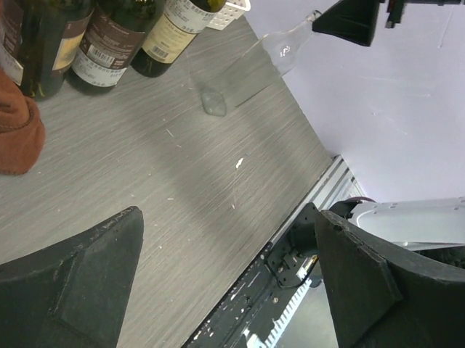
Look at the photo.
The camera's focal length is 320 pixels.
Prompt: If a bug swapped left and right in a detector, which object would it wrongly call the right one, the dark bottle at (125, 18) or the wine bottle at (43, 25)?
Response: The wine bottle.

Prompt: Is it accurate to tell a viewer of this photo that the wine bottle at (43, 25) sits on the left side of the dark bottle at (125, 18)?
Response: Yes.

